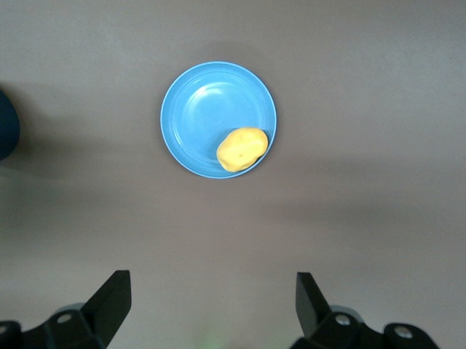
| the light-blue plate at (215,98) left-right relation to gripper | Left. |
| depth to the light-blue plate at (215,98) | 49.2 centimeters. |
